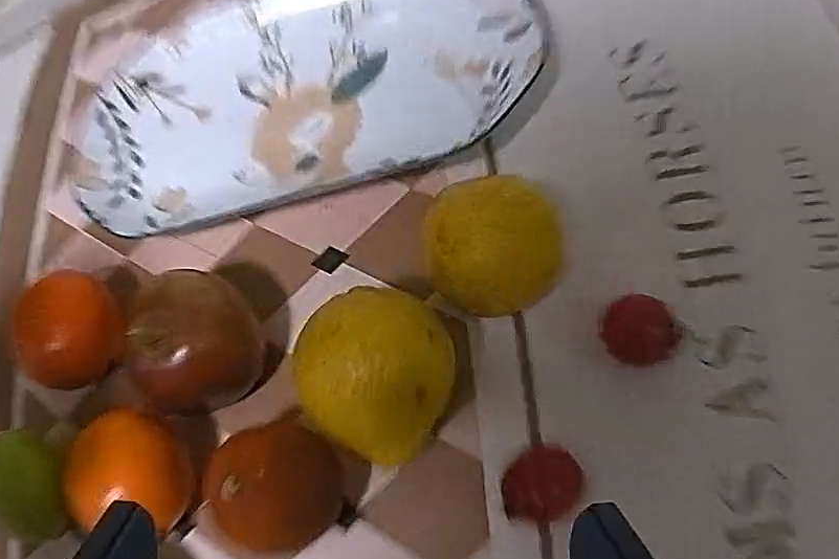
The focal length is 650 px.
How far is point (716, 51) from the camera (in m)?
0.272
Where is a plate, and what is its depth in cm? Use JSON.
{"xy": [356, 70], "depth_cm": 32.6}
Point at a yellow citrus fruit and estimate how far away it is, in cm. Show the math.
Location: (374, 358)
Edges: (335, 441), (412, 296)
Span in pixels = √((412 - 335)² + (441 - 296)²) = 164 px
Actual span ≈ 6.1 cm
Depth = focal length · actual span / span in pixels = 650 · 6.1 / 164 = 24.2 cm
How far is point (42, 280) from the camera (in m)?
0.309
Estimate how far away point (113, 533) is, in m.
0.094
